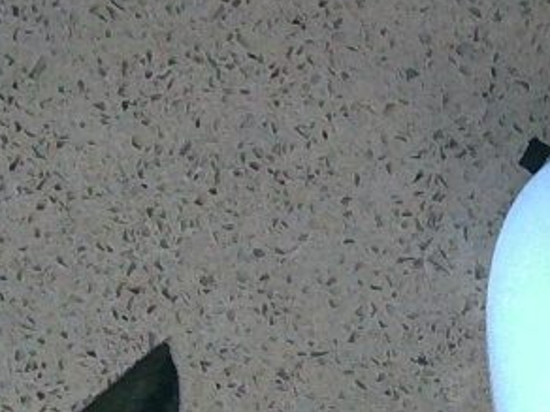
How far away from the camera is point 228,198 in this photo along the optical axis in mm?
178

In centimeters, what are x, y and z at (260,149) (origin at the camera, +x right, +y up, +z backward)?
(-0.3, 1.3, -17.6)

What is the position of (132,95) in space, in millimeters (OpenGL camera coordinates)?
(-33, 26, -180)

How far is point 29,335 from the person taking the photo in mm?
188

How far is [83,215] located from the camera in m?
0.184

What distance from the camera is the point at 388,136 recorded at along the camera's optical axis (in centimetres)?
17.1

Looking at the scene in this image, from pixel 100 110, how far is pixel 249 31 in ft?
0.130

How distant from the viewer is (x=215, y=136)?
0.583 feet

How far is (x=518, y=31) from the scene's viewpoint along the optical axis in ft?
0.541

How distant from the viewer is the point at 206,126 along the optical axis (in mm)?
178

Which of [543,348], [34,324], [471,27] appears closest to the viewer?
[543,348]

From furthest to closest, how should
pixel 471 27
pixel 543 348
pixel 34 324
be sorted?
pixel 34 324, pixel 471 27, pixel 543 348

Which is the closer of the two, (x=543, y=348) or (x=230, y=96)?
(x=543, y=348)

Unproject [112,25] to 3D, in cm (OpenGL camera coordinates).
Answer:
(-3.7, 4.2, -18.0)

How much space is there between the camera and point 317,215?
0.175 meters

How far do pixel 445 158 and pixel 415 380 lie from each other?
0.171 ft

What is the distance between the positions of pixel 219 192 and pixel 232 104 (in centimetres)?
2.1

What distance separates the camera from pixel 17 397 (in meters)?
0.190

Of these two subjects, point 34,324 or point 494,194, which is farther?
point 34,324

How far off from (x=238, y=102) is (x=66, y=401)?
8.4cm

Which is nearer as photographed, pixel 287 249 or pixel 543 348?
pixel 543 348
